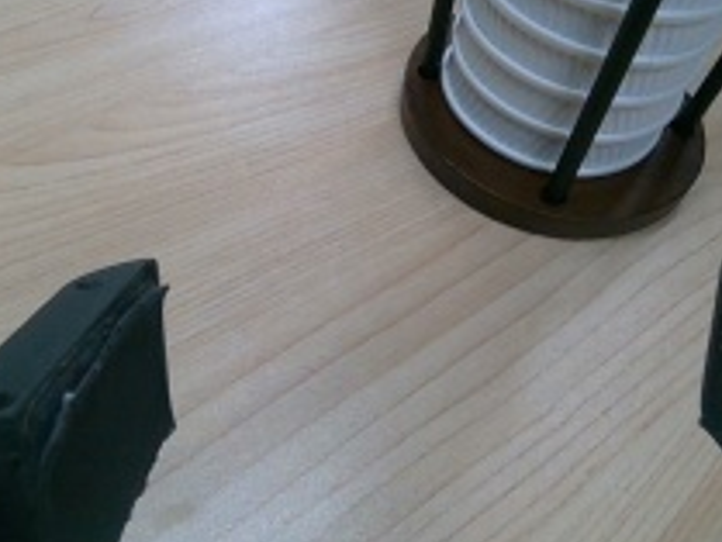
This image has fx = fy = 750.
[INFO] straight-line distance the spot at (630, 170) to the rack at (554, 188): 3.7 centimeters.
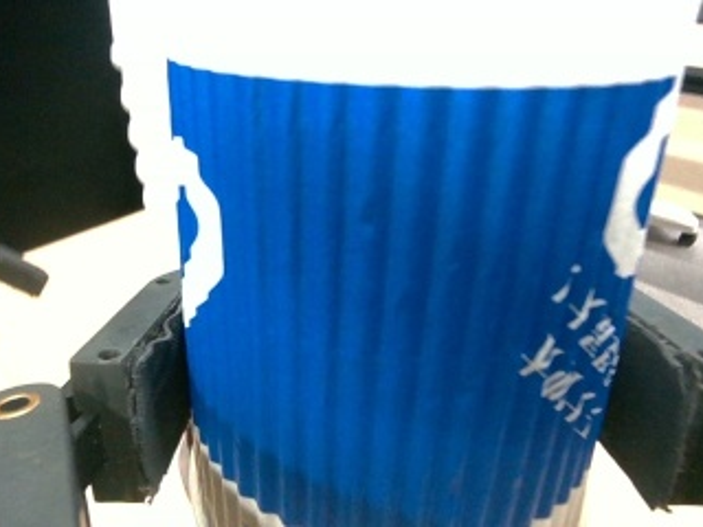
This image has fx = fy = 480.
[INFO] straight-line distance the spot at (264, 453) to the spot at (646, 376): 5.7 centimeters.
